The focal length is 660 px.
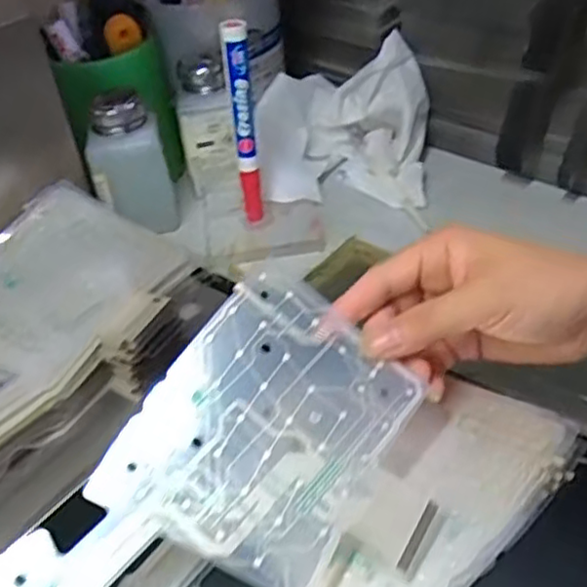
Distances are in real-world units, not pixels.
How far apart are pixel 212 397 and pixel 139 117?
0.839 ft

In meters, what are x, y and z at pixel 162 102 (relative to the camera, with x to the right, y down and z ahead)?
(-0.103, -0.150, 0.521)

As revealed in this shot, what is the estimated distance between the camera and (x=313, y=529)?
273 mm

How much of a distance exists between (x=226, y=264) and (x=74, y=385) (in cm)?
15.3

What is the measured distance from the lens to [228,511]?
271 millimetres

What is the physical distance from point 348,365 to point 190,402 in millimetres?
75

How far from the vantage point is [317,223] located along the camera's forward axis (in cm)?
49.7

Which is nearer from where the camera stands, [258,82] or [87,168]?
[87,168]

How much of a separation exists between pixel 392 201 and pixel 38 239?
258 mm

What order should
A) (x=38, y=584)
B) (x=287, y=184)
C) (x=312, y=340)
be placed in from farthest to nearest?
(x=287, y=184), (x=312, y=340), (x=38, y=584)

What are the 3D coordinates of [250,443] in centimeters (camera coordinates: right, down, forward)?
(-1.9, 6.5, 28.7)

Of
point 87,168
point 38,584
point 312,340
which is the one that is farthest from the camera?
point 87,168

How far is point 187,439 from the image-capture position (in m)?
0.284

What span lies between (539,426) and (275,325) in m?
0.138

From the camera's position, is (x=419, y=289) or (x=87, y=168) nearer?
(x=419, y=289)

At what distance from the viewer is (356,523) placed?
277 mm

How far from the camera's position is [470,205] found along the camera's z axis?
519 mm

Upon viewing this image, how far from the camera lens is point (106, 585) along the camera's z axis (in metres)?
0.251

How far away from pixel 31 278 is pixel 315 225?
20.2 centimetres

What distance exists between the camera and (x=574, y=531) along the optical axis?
29.7 cm

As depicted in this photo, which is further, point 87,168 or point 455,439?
point 87,168

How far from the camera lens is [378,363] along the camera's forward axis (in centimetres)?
31.2

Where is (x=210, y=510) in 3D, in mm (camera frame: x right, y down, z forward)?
(-34, 89, 270)
